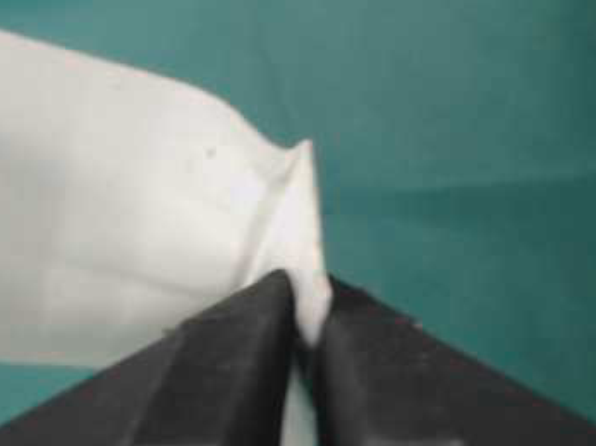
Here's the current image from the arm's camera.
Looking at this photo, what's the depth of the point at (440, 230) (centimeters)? 40.6 centimeters.
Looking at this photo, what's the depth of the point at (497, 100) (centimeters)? 46.6 centimeters.
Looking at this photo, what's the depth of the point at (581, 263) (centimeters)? 39.9 centimeters.
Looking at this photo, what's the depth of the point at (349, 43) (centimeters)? 48.4 centimeters.
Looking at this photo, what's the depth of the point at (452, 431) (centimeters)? 8.9 centimeters.
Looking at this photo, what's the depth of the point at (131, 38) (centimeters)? 47.2 centimeters.
